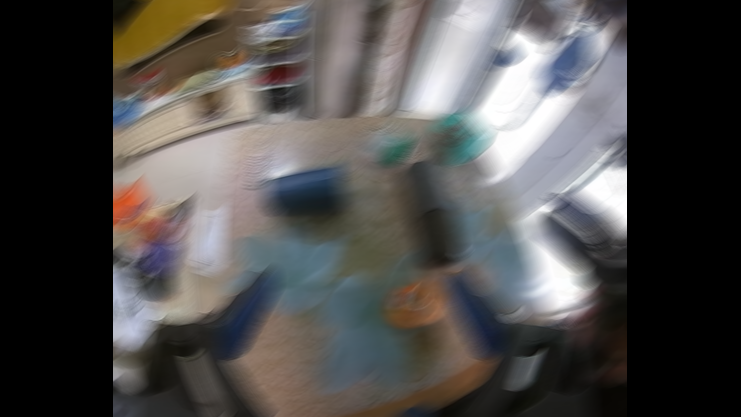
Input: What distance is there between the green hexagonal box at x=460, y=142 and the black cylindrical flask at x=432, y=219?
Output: 21.8 centimeters.
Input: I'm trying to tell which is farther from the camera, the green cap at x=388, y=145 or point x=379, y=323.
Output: The green cap at x=388, y=145.
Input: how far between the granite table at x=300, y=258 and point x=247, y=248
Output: 9.3 centimeters.
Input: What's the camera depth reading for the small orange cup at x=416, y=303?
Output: 26.5 centimeters.
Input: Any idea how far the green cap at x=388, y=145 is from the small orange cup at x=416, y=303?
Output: 28.0 centimeters.
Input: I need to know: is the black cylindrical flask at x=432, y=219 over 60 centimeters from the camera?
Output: No.
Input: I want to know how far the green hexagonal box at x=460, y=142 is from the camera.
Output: 41.6 centimeters.
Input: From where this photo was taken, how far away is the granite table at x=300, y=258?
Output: 30.9 centimeters.
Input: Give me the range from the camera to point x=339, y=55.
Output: 108.3 centimeters.
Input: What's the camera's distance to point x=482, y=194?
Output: 45.4 centimeters.
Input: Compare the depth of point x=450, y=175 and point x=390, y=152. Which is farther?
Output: Point x=450, y=175.
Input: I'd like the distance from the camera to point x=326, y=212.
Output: 35.4 centimeters.
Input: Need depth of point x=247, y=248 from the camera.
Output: 29.6 centimeters.
